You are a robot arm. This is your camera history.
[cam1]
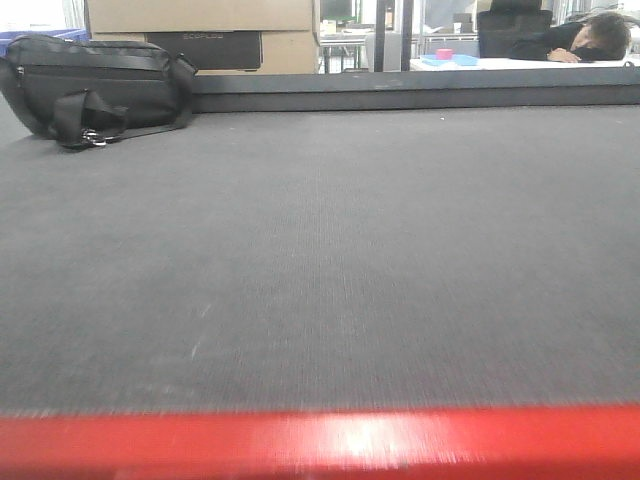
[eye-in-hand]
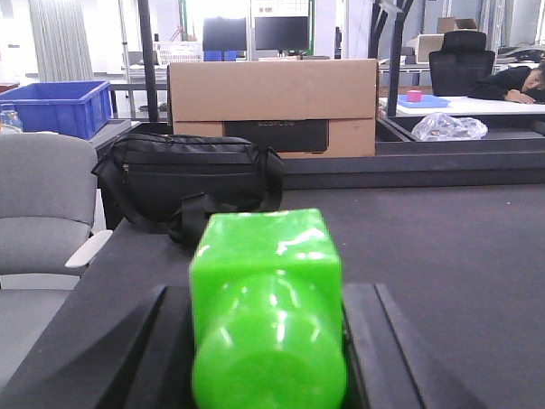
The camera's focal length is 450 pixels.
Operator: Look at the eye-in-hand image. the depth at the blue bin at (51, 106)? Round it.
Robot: 1.40 m
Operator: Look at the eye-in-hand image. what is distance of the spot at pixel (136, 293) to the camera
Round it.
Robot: 0.62 m
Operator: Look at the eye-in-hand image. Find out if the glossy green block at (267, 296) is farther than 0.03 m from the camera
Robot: yes
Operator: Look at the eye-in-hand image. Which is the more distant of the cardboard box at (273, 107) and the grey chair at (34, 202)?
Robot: the grey chair
